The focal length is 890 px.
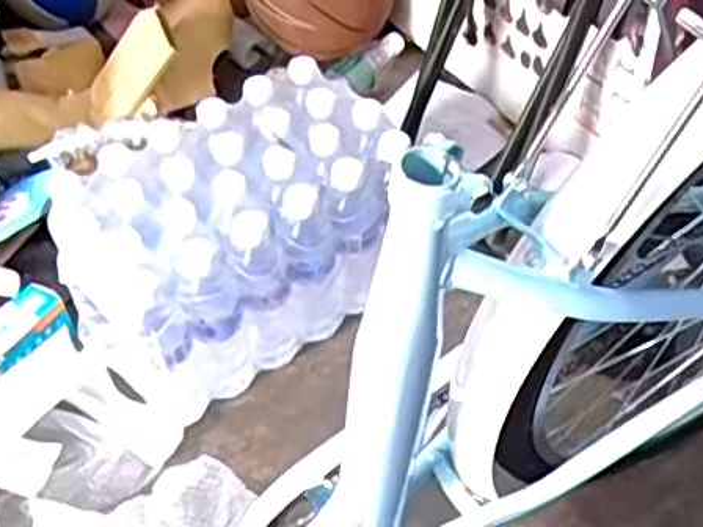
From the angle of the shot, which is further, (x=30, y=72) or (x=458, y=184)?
(x=30, y=72)

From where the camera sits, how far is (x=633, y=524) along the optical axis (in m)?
0.879

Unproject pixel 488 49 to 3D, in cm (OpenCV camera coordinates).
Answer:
(19.6, -30.6, 126.9)

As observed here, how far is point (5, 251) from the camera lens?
1100 millimetres

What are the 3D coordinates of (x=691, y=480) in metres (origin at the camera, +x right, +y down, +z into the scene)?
(0.351, 0.224, 0.909)

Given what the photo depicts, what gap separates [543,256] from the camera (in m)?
0.502

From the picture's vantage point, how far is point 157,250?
0.916 metres

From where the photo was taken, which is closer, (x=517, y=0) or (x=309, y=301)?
(x=309, y=301)

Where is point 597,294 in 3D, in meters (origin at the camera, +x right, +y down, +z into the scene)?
(0.137, 0.017, 0.494)

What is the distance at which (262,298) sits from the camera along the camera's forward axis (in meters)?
0.937

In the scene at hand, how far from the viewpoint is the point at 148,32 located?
4.018 feet

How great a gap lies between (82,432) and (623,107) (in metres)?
0.723

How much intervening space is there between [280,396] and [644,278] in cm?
44.3

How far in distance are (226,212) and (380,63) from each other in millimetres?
571

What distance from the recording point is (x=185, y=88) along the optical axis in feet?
4.199

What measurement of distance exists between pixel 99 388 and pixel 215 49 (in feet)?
1.825

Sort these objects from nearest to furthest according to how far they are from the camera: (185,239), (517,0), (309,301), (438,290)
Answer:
(438,290), (185,239), (309,301), (517,0)

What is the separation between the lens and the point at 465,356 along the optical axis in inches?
25.15

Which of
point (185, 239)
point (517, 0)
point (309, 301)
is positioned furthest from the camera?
point (517, 0)

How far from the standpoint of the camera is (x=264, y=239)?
93.2cm

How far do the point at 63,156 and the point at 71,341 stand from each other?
30.7cm

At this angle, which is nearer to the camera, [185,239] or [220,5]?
[185,239]

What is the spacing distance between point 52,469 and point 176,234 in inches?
10.85
